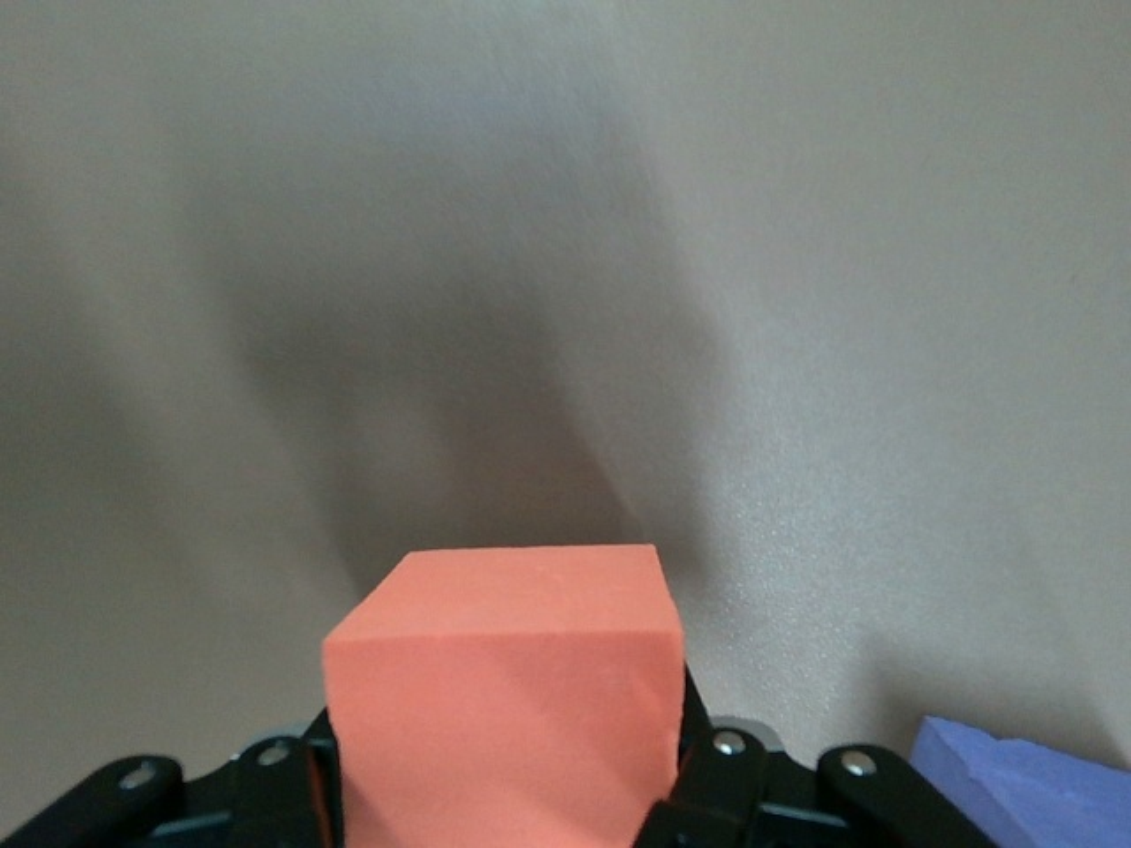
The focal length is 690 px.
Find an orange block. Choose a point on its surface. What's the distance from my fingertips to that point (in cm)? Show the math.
Where the fingertips would meet: at (524, 675), depth ≈ 16.4 cm
Orange block: at (504, 681), depth ≈ 11.1 cm
Ahead = object depth - fingertip depth = 11.1 - 16.4 = -5.3 cm
Right of the fingertips ≈ 0.0 cm
Down from the fingertips ≈ -1.8 cm
Straight-line distance = sqrt(ahead^2 + right^2 + down^2) = sqrt((-5.3)^2 + 0.0^2 + (-1.8)^2) = 5.6 cm
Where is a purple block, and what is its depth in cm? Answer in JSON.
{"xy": [1034, 795], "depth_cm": 15.4}
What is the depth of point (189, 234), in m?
0.190
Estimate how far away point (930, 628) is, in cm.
18.0
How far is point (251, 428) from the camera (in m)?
0.192
